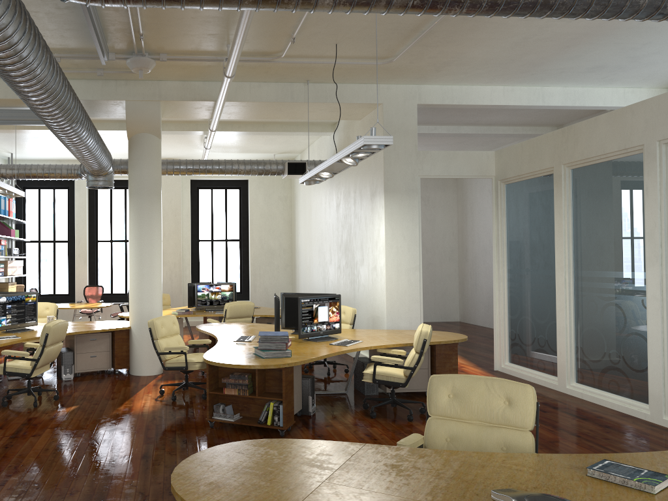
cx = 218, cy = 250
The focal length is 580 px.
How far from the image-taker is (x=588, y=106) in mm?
9184

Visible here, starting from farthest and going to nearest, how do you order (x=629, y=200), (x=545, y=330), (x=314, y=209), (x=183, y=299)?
(x=183, y=299), (x=314, y=209), (x=545, y=330), (x=629, y=200)

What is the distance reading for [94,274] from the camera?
15508 millimetres

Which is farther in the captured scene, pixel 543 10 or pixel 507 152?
pixel 507 152

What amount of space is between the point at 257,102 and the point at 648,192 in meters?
5.04

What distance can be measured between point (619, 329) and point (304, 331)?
3.57 m

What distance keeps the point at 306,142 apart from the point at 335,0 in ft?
31.8

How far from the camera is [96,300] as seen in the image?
574 inches

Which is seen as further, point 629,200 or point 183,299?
point 183,299

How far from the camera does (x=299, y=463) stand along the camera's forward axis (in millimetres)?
2849

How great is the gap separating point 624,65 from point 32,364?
8.96m

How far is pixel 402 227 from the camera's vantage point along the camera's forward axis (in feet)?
29.1

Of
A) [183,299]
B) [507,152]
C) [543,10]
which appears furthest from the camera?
[183,299]

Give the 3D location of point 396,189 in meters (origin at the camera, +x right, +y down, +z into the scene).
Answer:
(2.73, -0.94, 8.89)

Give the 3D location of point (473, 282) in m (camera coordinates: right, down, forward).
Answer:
(6.74, 0.85, 15.31)

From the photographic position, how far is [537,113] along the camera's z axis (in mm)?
10814

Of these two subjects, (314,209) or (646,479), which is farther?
(314,209)

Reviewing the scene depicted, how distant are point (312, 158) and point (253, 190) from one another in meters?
2.69

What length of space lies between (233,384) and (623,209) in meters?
4.85

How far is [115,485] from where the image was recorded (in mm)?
4499

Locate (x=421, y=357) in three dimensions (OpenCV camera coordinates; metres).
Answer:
(2.16, 1.13, 6.14)

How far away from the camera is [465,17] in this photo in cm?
648

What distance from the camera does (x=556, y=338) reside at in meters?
7.63
